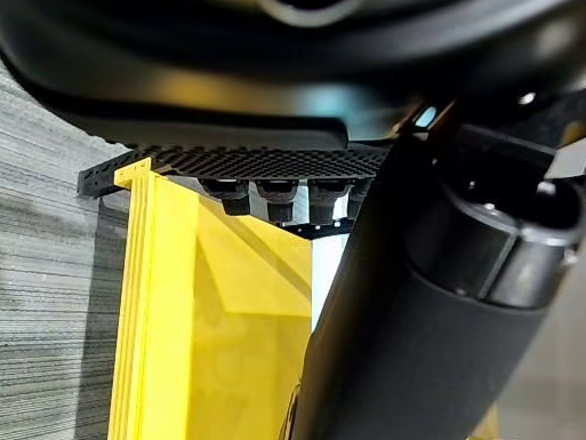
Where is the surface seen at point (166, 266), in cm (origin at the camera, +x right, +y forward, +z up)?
(-19.4, 53.7, -7.3)

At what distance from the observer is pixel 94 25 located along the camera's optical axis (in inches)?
1.96

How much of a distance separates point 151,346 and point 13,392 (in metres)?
0.222

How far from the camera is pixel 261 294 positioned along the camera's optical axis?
69.0cm

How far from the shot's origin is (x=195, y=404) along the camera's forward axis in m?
0.524

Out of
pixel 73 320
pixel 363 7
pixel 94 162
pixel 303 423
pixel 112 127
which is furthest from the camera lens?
pixel 94 162

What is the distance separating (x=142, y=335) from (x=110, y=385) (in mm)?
220

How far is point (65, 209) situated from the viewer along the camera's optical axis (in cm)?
61.2

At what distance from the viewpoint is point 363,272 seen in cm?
6.8

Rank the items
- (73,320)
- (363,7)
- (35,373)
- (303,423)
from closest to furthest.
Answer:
(363,7), (303,423), (35,373), (73,320)

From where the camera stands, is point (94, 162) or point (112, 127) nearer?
point (112, 127)

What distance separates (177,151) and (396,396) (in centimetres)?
7.5

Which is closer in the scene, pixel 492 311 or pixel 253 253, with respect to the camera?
pixel 492 311

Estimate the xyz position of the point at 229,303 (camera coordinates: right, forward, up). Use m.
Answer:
(-0.114, 0.620, -0.152)

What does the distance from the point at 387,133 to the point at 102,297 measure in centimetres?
69.4

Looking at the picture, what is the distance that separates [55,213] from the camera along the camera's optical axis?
1.966 feet

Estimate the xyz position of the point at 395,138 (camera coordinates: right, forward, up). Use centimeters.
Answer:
(1.9, 6.5, 1.5)

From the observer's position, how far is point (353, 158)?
89 millimetres

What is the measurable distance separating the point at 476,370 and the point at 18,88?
0.743 m

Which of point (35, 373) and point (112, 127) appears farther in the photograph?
point (35, 373)

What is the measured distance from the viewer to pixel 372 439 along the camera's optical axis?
3.05 inches

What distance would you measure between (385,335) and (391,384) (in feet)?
0.041

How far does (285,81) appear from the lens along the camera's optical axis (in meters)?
0.056
